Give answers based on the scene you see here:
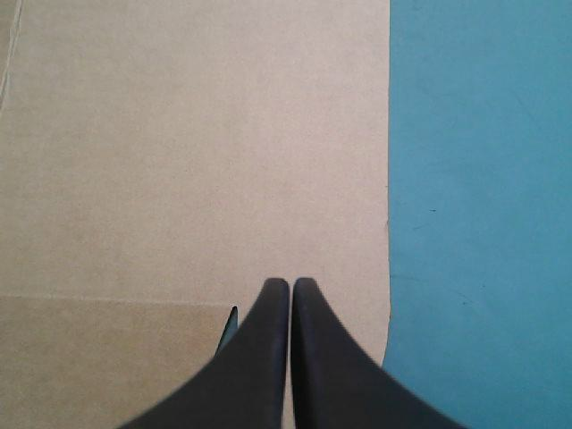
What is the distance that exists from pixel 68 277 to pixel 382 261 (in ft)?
0.69

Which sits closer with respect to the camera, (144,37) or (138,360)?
(138,360)

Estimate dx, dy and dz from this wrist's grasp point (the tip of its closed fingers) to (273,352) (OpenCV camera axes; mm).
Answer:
(-3, -3, -41)

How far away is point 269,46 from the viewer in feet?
1.11

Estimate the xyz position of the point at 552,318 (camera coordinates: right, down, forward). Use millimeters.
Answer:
(176, 82, 293)

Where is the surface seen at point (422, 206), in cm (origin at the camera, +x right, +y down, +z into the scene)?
(9.6, 0.9, 31.0)

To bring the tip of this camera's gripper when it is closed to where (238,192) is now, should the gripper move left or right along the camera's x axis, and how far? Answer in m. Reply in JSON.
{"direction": "left", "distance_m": 0.034}

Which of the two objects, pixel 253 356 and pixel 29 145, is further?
pixel 29 145

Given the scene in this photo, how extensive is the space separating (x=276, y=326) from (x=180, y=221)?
0.739ft

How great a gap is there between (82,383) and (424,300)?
22.5 cm

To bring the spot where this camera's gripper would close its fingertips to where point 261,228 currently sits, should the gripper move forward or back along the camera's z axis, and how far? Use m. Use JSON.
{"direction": "forward", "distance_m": 0.182}

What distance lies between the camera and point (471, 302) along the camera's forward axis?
0.29 meters

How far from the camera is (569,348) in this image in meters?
0.29

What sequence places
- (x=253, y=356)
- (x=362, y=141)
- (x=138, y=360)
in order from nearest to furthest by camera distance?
(x=253, y=356), (x=138, y=360), (x=362, y=141)

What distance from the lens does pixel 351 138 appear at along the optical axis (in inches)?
12.63

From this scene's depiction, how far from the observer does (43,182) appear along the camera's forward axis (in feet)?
1.02

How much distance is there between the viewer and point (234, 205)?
308 mm

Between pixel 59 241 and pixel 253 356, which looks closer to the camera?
pixel 253 356

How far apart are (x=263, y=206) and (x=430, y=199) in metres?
0.12

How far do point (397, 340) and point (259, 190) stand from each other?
0.14 meters

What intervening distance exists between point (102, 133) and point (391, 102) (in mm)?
212

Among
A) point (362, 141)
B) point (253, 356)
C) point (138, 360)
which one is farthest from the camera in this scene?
point (362, 141)

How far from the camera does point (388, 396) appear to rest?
0.07 meters

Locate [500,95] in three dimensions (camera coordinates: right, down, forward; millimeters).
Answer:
(160, -73, 329)

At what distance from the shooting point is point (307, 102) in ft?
1.07

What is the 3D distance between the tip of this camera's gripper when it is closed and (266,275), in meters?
0.18

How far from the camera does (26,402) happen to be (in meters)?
0.28
